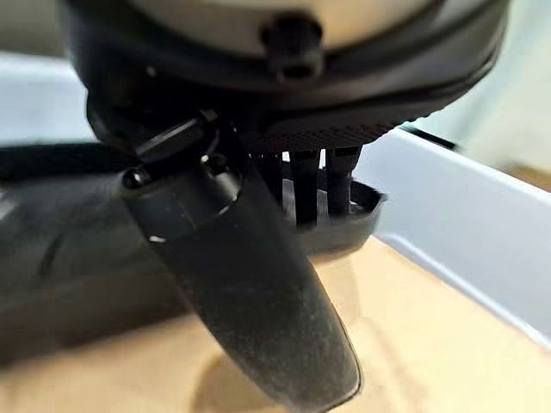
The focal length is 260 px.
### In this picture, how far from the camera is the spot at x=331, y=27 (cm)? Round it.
The spot at x=331, y=27 sits about 5 cm away.

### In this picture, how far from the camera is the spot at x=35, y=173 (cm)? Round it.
The spot at x=35, y=173 sits about 18 cm away.

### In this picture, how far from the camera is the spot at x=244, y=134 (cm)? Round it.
The spot at x=244, y=134 sits about 7 cm away.

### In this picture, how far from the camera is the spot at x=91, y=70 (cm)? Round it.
The spot at x=91, y=70 sits about 5 cm away.

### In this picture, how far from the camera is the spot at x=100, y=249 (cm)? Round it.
The spot at x=100, y=249 sits about 13 cm away.

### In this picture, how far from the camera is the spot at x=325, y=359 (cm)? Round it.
The spot at x=325, y=359 sits about 8 cm away.

